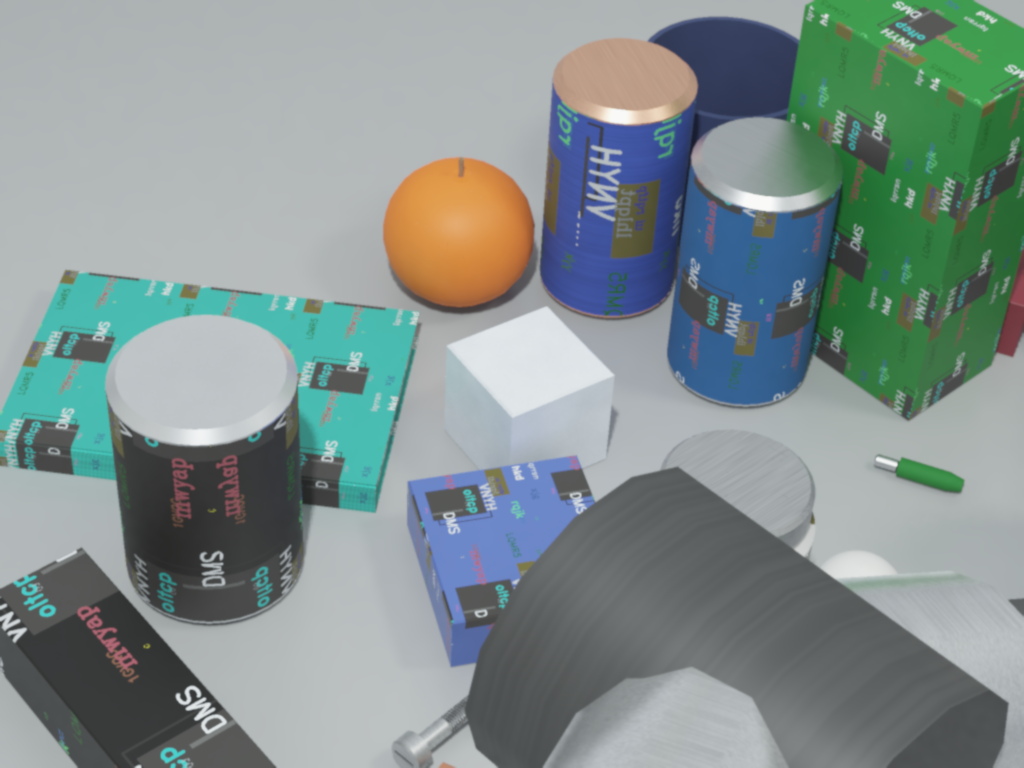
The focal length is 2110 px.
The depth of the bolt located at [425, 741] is 813mm.
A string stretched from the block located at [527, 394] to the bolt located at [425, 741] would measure 163mm.
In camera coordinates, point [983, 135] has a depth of 867mm.
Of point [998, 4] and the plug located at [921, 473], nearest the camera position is the plug located at [921, 473].
